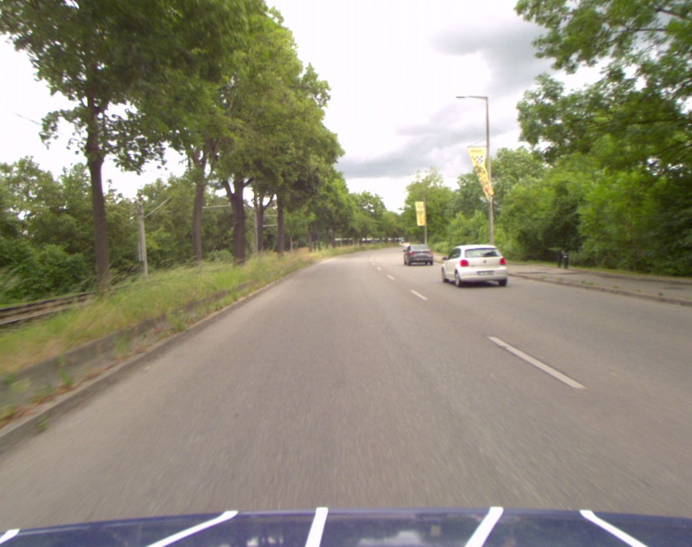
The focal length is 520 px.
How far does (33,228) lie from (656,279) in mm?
34023

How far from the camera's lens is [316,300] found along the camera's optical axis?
15.5m

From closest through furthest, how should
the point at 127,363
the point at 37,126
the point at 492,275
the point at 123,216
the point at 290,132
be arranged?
1. the point at 127,363
2. the point at 37,126
3. the point at 492,275
4. the point at 290,132
5. the point at 123,216

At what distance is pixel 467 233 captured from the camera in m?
51.2

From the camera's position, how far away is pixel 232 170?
69.0ft

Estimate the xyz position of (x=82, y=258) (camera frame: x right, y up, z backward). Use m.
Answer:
(-17.74, 1.01, -33.64)

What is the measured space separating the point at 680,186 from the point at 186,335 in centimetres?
1638

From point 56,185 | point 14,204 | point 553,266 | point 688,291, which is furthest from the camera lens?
point 56,185

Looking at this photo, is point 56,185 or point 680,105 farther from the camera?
point 56,185

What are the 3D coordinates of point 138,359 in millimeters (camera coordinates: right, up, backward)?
(-2913, -1182, -7083)

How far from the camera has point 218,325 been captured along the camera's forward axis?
1114cm

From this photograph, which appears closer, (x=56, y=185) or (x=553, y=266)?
(x=553, y=266)

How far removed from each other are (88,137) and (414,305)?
8.48m

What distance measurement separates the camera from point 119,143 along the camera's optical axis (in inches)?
465

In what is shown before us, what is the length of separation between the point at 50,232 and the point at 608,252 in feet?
110

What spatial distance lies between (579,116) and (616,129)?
1.06 meters

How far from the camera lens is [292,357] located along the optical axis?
7.83m

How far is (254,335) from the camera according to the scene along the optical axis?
9.69 meters

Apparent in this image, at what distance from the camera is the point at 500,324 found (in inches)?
392

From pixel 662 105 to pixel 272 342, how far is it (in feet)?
45.7

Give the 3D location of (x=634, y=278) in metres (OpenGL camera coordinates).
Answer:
(9.52, -0.16, -17.69)

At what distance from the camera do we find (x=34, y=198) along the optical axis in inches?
1356

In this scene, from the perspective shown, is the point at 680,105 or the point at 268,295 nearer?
the point at 680,105
